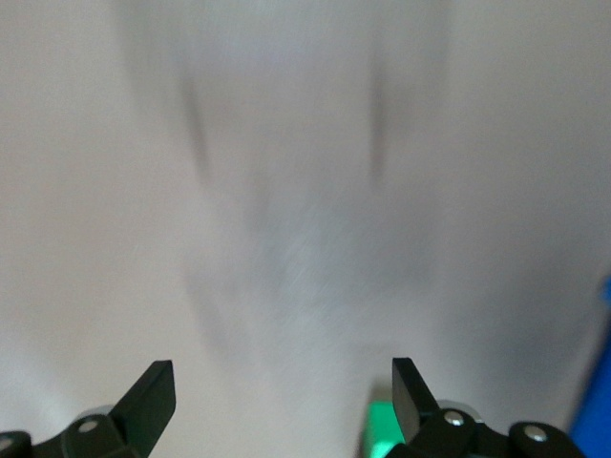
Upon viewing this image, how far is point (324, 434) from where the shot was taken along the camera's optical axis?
320 millimetres

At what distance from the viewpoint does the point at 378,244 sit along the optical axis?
0.239 metres

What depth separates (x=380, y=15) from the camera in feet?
0.598

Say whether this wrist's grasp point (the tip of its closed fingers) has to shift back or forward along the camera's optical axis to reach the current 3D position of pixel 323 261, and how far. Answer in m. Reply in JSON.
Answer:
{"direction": "forward", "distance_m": 0.081}

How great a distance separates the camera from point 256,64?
0.628ft

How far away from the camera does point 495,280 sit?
252 millimetres

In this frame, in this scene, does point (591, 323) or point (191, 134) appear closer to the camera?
point (191, 134)

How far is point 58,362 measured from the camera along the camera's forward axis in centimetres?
28.0

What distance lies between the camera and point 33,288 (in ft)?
0.821

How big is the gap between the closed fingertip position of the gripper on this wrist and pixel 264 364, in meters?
0.130

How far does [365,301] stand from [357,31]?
0.168 metres

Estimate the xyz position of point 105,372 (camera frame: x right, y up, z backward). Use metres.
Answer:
(-0.158, -0.111, -0.285)

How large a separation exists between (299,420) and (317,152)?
0.752ft

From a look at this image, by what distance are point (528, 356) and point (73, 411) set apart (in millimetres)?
369

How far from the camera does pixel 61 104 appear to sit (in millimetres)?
199

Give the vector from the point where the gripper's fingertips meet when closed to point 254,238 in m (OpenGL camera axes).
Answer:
(-0.023, 0.055, -0.072)

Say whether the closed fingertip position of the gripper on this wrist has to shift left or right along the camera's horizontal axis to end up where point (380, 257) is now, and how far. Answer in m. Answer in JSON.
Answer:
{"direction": "right", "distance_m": 0.059}

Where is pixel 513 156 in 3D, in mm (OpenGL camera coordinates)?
(120, 43, -214)

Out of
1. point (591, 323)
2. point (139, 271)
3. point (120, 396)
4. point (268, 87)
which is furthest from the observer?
point (120, 396)

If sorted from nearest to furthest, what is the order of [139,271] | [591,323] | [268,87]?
[268,87], [139,271], [591,323]

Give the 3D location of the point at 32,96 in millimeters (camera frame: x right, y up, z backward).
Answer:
(-148, 72, -197)

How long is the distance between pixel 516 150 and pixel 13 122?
0.931 ft

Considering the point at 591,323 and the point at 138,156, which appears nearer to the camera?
the point at 138,156

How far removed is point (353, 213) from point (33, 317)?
0.778ft

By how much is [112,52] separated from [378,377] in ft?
0.920

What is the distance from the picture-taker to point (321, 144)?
0.210 meters
